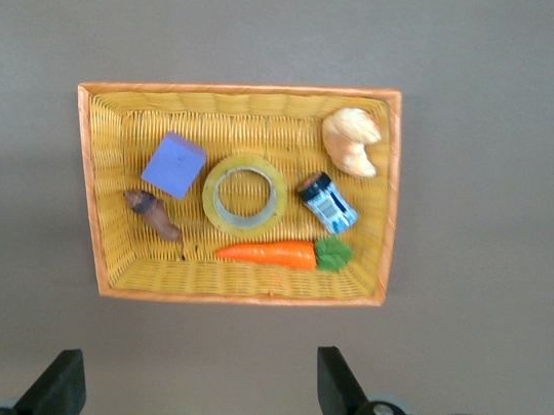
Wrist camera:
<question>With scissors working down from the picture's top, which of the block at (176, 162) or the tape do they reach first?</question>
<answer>the block</answer>
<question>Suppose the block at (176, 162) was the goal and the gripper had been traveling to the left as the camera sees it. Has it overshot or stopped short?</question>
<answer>stopped short</answer>
